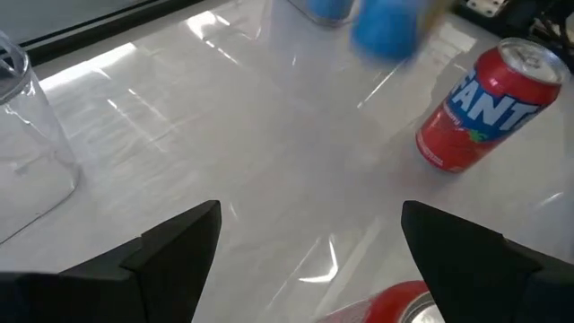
Can you see whether the point at (108, 195) or the point at (393, 66) is farther from the camera?
the point at (393, 66)
In terms of distance from the camera, does the point at (356, 291) exceed the point at (430, 44)? Reply YES or NO.
NO
please estimate depth for the point at (310, 190)
about 0.262 meters
